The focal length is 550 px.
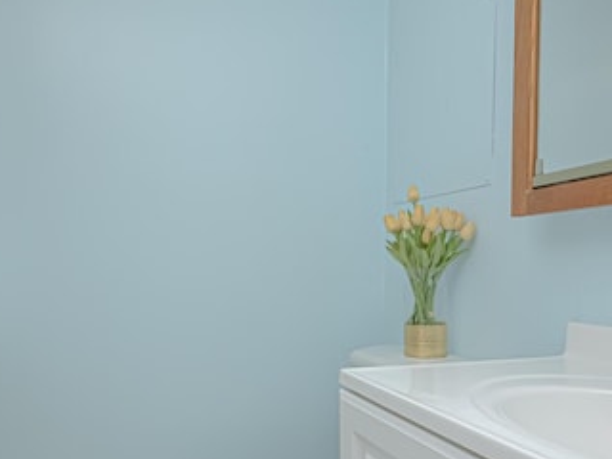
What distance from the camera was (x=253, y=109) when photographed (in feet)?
5.42

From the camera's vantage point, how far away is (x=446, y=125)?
1.51m

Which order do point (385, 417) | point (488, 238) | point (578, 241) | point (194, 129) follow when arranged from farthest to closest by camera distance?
point (194, 129), point (488, 238), point (578, 241), point (385, 417)

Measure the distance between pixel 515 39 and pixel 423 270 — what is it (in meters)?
0.53

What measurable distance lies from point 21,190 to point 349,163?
0.95 m

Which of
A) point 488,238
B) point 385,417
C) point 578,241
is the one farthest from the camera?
point 488,238

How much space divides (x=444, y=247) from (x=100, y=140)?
0.95 meters

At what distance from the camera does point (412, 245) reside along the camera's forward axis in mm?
1388

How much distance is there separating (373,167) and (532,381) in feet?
3.44

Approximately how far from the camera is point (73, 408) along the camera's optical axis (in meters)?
1.39

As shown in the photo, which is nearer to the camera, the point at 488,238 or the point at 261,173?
the point at 488,238

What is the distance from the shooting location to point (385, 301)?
1743mm

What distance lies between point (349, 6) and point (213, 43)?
453 mm

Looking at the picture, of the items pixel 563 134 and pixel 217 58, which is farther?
pixel 217 58

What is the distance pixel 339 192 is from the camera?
68.3 inches

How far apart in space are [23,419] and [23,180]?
0.64 m

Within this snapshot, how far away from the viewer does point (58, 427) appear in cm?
137

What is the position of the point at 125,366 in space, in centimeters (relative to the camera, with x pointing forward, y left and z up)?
(145, 51, -38)

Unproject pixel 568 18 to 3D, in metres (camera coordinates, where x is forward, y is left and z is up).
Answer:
(1.12, -0.47, 0.38)

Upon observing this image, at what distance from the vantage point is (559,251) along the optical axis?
1119mm

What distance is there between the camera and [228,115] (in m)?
1.62

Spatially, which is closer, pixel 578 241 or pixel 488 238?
pixel 578 241

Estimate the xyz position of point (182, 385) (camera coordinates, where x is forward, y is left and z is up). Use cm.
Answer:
(150, 36, -45)
